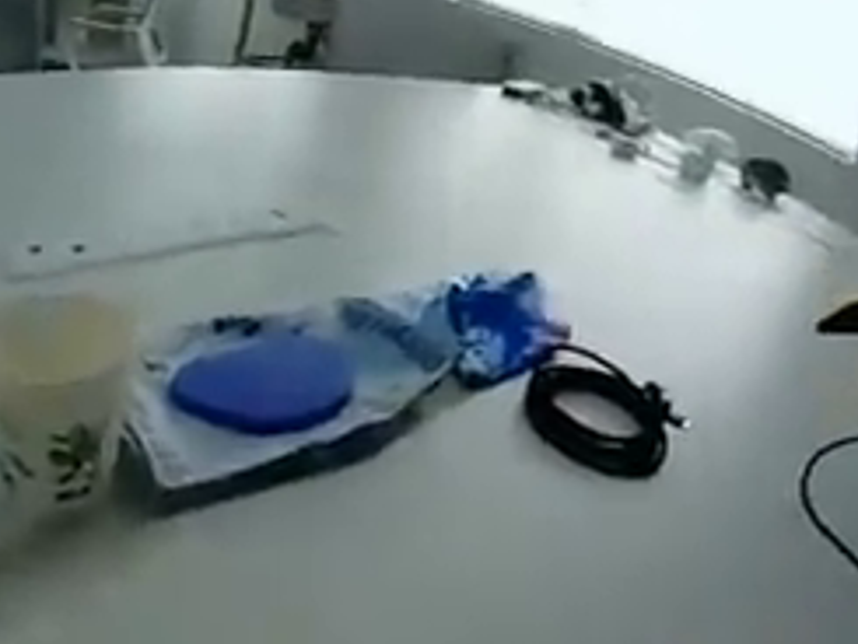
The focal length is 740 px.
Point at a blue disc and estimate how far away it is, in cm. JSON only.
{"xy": [264, 386], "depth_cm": 40.2}
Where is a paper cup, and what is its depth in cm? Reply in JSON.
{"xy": [54, 404], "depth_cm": 26.0}
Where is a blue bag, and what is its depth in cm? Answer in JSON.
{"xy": [485, 323], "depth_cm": 53.2}
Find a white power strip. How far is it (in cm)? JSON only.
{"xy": [162, 243], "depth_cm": 55.4}
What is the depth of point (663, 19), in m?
2.224
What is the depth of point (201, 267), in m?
0.532
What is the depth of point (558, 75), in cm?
251.8
